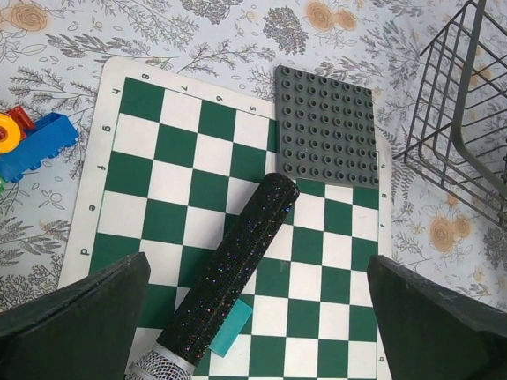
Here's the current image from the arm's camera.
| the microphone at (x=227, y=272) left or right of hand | left |
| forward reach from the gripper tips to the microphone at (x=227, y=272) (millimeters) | 86 |
